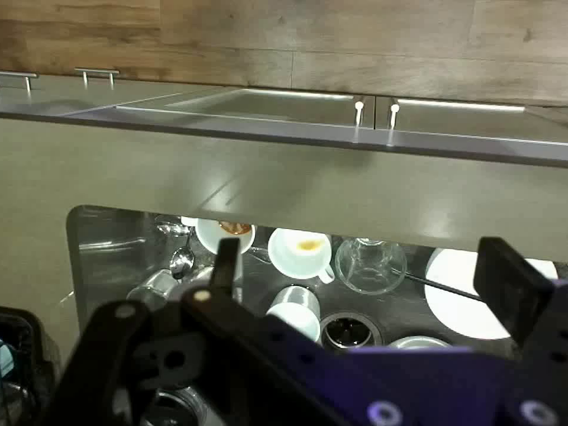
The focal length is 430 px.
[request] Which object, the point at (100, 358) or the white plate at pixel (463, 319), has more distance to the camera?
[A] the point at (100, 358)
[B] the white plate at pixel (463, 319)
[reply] B
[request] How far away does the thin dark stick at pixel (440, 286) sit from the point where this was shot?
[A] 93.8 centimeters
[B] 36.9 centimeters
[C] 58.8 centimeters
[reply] C
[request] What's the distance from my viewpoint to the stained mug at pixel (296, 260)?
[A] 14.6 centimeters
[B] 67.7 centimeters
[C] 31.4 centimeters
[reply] B
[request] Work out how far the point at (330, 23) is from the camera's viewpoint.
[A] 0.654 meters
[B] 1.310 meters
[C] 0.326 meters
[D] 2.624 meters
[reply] B
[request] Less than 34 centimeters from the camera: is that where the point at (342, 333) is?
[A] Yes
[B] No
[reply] B
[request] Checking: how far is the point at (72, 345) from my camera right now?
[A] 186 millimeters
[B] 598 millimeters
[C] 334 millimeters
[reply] B
